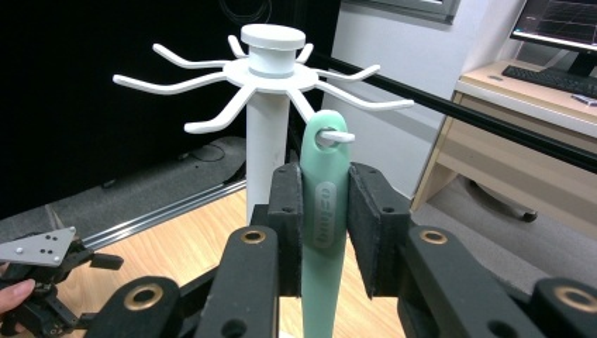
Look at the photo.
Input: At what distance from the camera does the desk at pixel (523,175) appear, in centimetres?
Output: approximately 125.3 centimetres
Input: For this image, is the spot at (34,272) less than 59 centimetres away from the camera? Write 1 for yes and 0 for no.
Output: 1
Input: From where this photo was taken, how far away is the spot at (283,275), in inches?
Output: approximately 3.2 inches
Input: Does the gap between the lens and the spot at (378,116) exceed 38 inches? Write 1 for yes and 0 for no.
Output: 1
